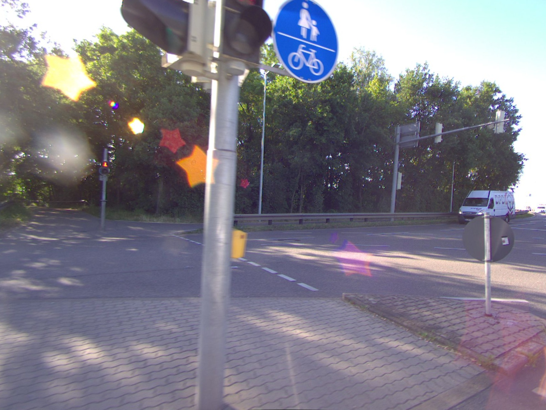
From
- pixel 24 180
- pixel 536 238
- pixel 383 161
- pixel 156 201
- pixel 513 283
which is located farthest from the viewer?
pixel 24 180

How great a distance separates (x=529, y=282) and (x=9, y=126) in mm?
18268

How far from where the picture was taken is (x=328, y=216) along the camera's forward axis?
75.1ft

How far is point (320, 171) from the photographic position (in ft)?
77.0

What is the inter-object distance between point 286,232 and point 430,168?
24.2 m

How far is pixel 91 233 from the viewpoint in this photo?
13282mm

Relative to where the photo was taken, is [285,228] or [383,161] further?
[383,161]

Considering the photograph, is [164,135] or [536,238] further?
[164,135]

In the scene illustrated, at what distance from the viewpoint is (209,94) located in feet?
7.38

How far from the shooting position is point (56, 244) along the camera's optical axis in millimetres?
9554

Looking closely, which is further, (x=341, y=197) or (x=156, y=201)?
(x=341, y=197)

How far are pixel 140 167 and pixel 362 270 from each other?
1649 cm

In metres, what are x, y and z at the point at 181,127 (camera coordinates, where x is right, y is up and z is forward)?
(-4.66, 3.79, 17.42)

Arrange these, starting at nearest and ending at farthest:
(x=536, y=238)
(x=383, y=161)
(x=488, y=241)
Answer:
(x=488, y=241)
(x=536, y=238)
(x=383, y=161)

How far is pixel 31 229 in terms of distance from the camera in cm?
1344

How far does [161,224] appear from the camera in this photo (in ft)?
53.3

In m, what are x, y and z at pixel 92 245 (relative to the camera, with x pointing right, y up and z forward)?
(-5.06, -1.08, 9.68)

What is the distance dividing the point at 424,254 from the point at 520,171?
44.2 m

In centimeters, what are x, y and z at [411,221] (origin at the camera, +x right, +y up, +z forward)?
(956, -111, 2276)

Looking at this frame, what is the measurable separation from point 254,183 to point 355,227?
680cm

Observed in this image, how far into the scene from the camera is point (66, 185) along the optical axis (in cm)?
3342

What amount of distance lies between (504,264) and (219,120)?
860cm

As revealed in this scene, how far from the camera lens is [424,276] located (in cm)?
650
